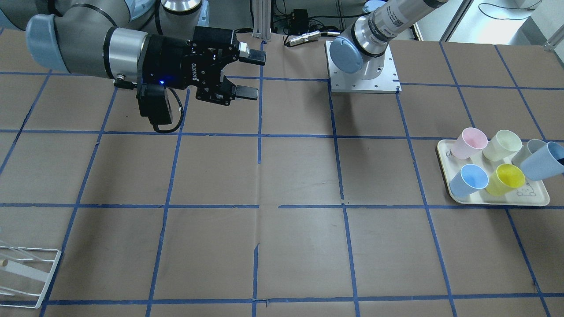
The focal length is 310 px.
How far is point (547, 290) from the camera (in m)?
0.773
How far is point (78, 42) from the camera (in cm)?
41.7
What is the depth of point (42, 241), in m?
0.776
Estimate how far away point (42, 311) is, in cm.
69.7
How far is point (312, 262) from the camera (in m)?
0.783
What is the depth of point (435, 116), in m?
1.041
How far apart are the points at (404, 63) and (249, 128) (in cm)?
65.1
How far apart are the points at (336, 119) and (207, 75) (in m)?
0.626
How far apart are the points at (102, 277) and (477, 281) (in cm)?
93.2
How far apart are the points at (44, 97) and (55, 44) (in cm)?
75.7
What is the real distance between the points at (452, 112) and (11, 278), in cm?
134.1
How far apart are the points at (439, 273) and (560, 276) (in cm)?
31.7
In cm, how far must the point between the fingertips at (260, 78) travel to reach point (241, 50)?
6.7
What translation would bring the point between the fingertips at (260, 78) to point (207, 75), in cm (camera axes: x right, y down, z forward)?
-7.8, 0.4, -3.1
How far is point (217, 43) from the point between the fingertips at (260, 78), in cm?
9.9
